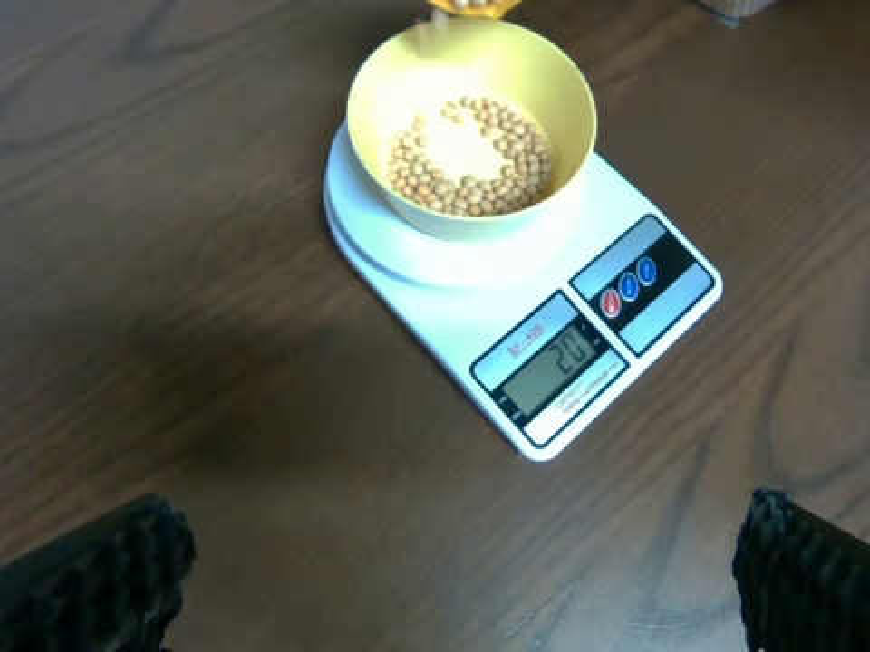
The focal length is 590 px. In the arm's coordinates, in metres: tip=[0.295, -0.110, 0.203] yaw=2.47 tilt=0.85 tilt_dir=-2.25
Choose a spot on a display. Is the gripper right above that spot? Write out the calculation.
Display: at (562, 359)
Spot straight below the gripper: (458, 556)
Offset right in the picture ~ 0.053 m
Offset up in the picture ~ 0.096 m
Picture right, in the arm's axes = (cos(yaw), sin(yaw)) = (cos(2.47), sin(2.47)) = (-0.783, 0.622)
Picture up, in the arm's axes = (-sin(yaw), cos(yaw)) = (-0.622, -0.783)
Move = offset right * picture right + offset up * picture up = 0.053 * (-0.783, 0.622) + 0.096 * (-0.622, -0.783) = (-0.101, -0.042) m
Goal = tip + move = (0.295, -0.110) + (-0.101, -0.042) = (0.194, -0.152) m
Distance to move = sqrt((-0.101)**2 + (-0.042)**2) = 0.109 m
Lined up (within 0.02 m)? 0.109 >= 0.02, so no
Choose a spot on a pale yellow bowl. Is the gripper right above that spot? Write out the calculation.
Pale yellow bowl: at (477, 60)
Spot straight below the gripper: (458, 556)
Offset right in the picture ~ 0.006 m
Offset up in the picture ~ 0.246 m
Picture right, in the arm's axes = (cos(yaw), sin(yaw)) = (cos(2.47), sin(2.47)) = (-0.783, 0.622)
Picture up, in the arm's axes = (-sin(yaw), cos(yaw)) = (-0.622, -0.783)
Move = offset right * picture right + offset up * picture up = 0.006 * (-0.783, 0.622) + 0.246 * (-0.622, -0.783) = (-0.158, -0.189) m
Goal = tip + move = (0.295, -0.110) + (-0.158, -0.189) = (0.137, -0.299) m
Distance to move = sqrt((-0.158)**2 + (-0.189)**2) = 0.246 m
Lined up (within 0.02 m)? 0.246 >= 0.02, so no
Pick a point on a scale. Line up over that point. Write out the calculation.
Scale: at (546, 310)
Spot straight below the gripper: (458, 556)
Offset right in the picture ~ 0.044 m
Offset up in the picture ~ 0.121 m
Picture right, in the arm's axes = (cos(yaw), sin(yaw)) = (cos(2.47), sin(2.47)) = (-0.783, 0.622)
Picture up, in the arm's axes = (-sin(yaw), cos(yaw)) = (-0.622, -0.783)
Move = offset right * picture right + offset up * picture up = 0.044 * (-0.783, 0.622) + 0.121 * (-0.622, -0.783) = (-0.110, -0.067) m
Goal = tip + move = (0.295, -0.110) + (-0.110, -0.067) = (0.185, -0.177) m
Distance to move = sqrt((-0.110)**2 + (-0.067)**2) = 0.129 m
Already lined up (within 0.02 m)? 0.129 >= 0.02, so no
